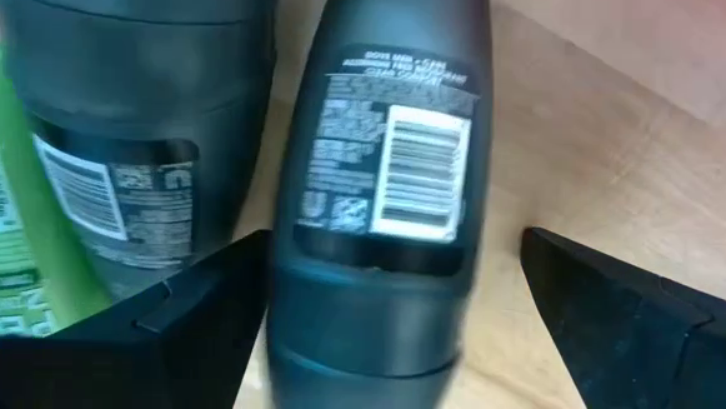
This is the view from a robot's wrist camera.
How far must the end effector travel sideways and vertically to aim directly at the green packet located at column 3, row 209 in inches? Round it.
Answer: It needs 4 inches to the left and 1 inch up.
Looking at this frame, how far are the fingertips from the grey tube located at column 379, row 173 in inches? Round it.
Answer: 2 inches in a straight line.
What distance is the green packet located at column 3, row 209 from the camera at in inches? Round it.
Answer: About 4 inches from the camera.
